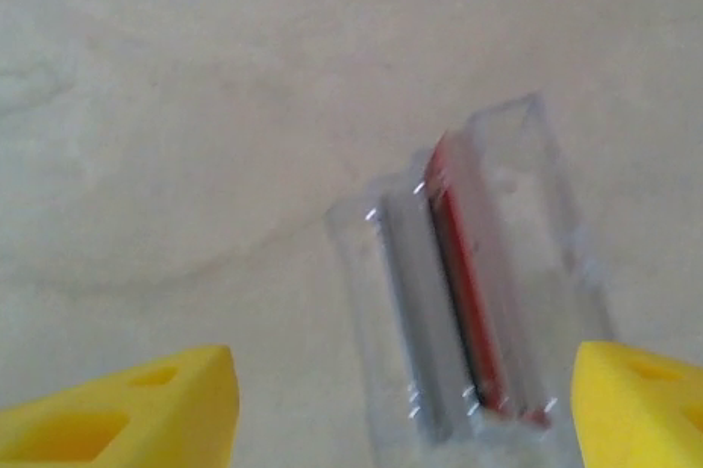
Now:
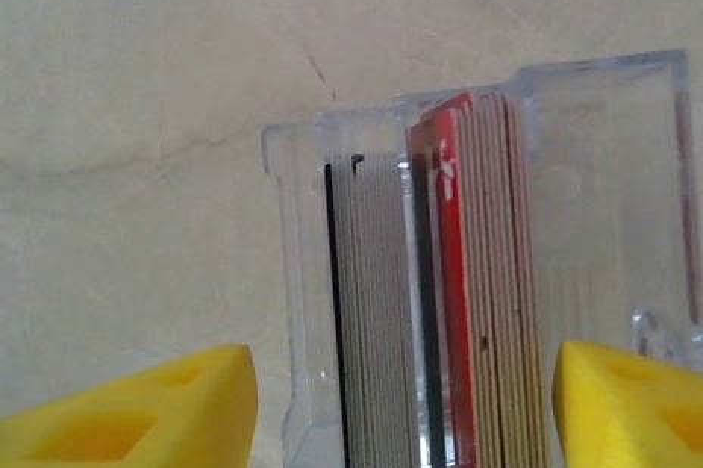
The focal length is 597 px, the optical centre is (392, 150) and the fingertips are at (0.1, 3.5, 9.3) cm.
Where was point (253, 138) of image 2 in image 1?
[315, 225]
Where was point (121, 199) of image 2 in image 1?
[224, 289]
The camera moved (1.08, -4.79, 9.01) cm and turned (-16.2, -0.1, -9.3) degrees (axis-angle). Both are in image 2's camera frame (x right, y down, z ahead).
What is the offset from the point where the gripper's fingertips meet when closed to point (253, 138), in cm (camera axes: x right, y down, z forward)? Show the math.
Match in image 1: (315, 225)
Lens distortion: small
Without the rotation = (315, 225) rotated by (16.2, 0.1, 9.3) degrees = (318, 42)
Shift in y = 42 - 138 = -96 px
Pixels from centre = 42 - 150 = -108 px
Depth = (focal length * move down - pixels from centre * move ahead) / shift = (597 * (-4.79) - (-108) * 9.01) / (-96) = (-2859.63 - (-973.08)) / (-96) = -1886.55 / (-96) = 19.7 cm
Right of the camera = (x - centre x) * depth / focal length = (253 - 392) * 19.7 / 597 = -4.6 cm
Down from the camera = (y - centre y) * depth / focal length = (138 - 150) * 19.7 / 597 = -0.4 cm
Offset = (right, down, depth) - fingertips = (-4.6, -0.4, 19.7) - (0.1, 3.5, 9.3) = (-4.7, -3.9, 10.4) cm
Would the fingertips close on that exact spot? no
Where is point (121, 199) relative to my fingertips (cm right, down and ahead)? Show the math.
Match in image 1: (224, 289)
Lens distortion: small
Without the rotation = (224, 289) rotated by (16.2, 0.1, 9.3) degrees = (222, 90)
Shift in y = 90 - 199 = -109 px
Pixels from centre = 90 - 150 = -60 px
Depth = (focal length * move down - pixels from centre * move ahead) / shift = (597 * (-4.79) - (-60) * 9.01) / (-109) = (-2859.63 - (-540.6)) / (-109) = -2319.03 / (-109) = 21.3 cm
Right of the camera = (x - centre x) * depth / focal length = (121 - 392) * 21.3 / 597 = -9.7 cm
Down from the camera = (y - centre y) * depth / focal length = (199 - 150) * 21.3 / 597 = 1.7 cm
Offset = (right, down, depth) - fingertips = (-9.7, 1.7, 21.3) - (0.1, 3.5, 9.3) = (-9.8, -1.8, 12.0) cm
Would the fingertips close on that exact spot? no
